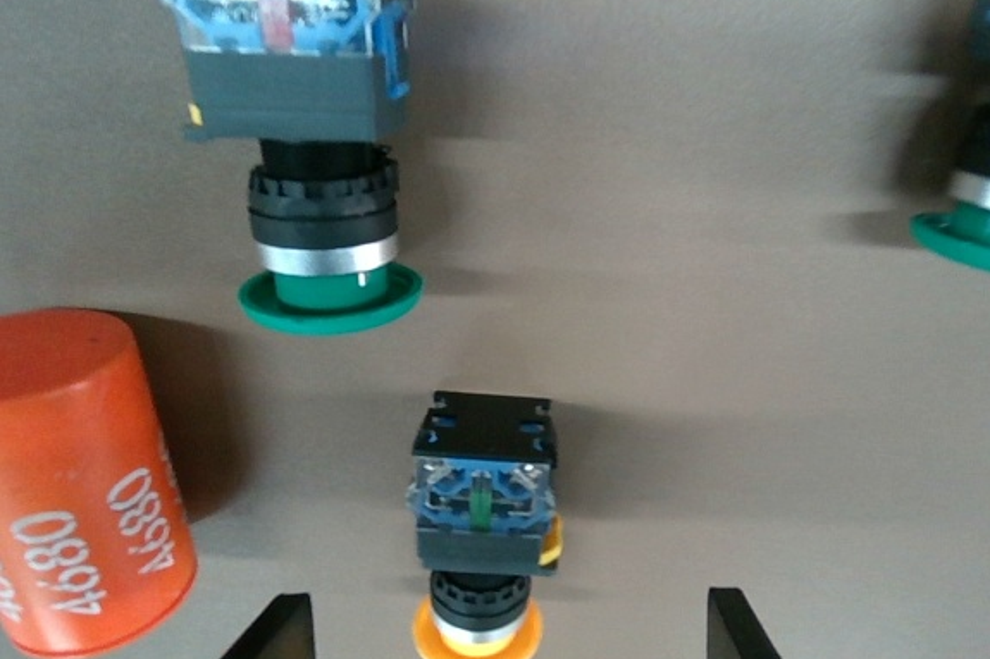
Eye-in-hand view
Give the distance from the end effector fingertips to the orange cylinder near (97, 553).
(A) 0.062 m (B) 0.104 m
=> B
